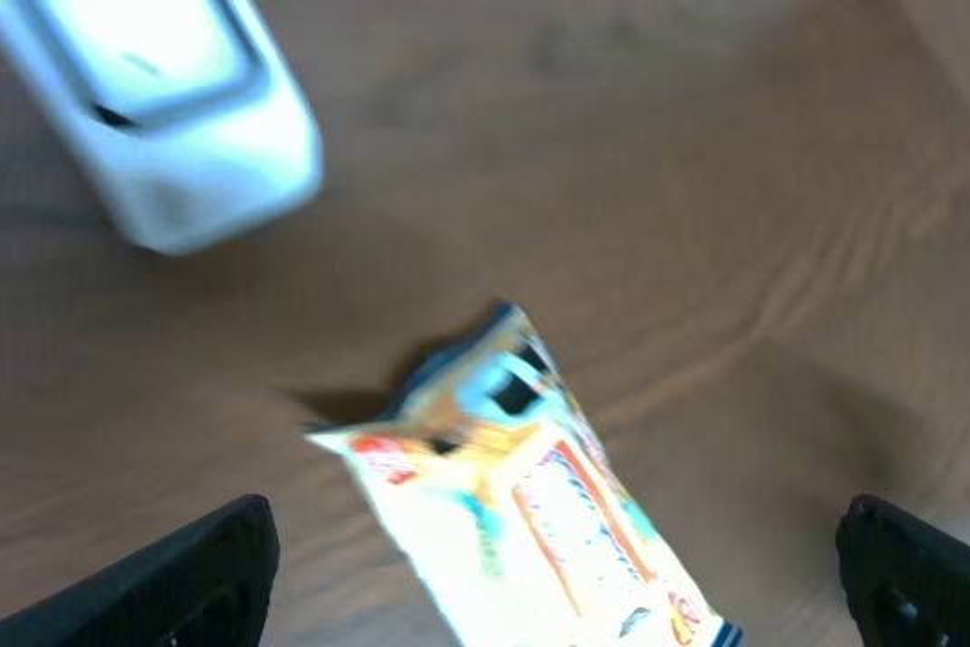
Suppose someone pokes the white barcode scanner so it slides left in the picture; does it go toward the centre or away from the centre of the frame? away from the centre
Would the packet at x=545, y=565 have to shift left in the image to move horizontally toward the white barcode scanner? yes
